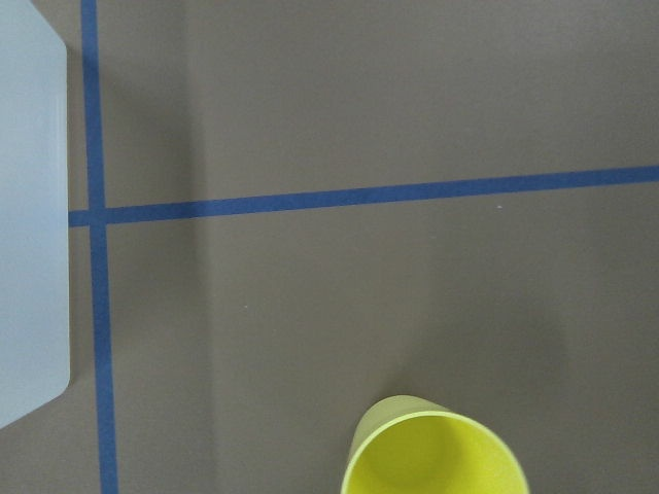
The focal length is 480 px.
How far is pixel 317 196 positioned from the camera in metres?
0.289

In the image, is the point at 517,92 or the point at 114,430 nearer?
the point at 114,430

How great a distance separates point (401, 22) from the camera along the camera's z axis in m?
0.299

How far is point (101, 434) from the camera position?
0.901 ft

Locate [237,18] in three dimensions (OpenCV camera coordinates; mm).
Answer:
(-58, -145, 299)

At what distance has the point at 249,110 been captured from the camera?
0.294 metres

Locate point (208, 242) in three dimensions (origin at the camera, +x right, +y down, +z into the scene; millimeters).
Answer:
(-72, -4, 286)

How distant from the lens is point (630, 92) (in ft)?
0.970

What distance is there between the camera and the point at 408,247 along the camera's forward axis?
28.6cm

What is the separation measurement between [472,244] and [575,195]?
70 mm

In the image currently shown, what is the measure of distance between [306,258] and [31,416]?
182 millimetres

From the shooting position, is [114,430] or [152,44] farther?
[152,44]

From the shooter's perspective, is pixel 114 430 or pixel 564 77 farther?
pixel 564 77

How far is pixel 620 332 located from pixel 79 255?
1.061ft

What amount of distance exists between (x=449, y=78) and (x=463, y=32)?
32 millimetres

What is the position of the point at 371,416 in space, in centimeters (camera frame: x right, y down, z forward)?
(2.2, 8.7, 25.2)

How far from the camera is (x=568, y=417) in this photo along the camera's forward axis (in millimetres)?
277

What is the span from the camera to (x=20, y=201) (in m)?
0.236

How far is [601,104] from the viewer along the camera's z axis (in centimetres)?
29.5

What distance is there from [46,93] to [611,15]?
34.4 centimetres

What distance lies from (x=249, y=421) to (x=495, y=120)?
0.232 metres
